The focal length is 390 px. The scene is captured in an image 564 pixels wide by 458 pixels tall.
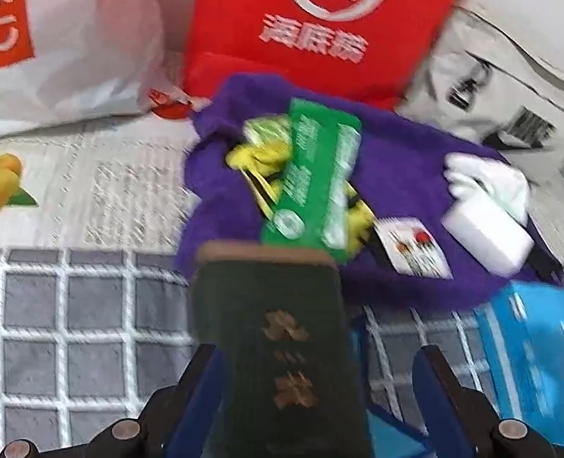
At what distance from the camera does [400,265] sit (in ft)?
0.993

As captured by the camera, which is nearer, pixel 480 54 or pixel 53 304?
pixel 53 304

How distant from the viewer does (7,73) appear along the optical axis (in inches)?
8.47

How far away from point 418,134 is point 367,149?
0.068m

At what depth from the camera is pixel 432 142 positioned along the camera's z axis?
0.416 m

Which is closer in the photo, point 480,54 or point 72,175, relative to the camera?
point 72,175

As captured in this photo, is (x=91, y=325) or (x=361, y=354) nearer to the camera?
(x=91, y=325)

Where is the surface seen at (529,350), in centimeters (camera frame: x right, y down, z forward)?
(18.2, 8.9, 23.8)

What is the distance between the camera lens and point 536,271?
331mm

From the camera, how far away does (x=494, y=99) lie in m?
0.394

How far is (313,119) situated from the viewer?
0.961 feet

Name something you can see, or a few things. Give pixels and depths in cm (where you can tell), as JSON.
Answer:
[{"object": "green packet", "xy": [319, 180], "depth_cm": 27.5}, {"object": "blue pack", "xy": [536, 352], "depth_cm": 23.4}, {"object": "white sponge block", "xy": [488, 228], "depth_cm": 32.1}, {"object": "dark green box", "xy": [287, 365], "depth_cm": 17.5}, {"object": "white Miniso bag", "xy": [6, 1]}, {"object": "grey checked bedspread", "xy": [38, 320], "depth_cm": 19.7}]

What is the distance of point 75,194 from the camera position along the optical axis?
27.1 cm

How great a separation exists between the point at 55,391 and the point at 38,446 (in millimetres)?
36

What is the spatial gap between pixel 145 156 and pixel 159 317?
0.491 ft

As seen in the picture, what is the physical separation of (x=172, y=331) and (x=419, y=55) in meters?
0.338

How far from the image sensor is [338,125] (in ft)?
0.966

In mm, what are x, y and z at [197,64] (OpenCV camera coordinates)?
(-85, -161, 356)
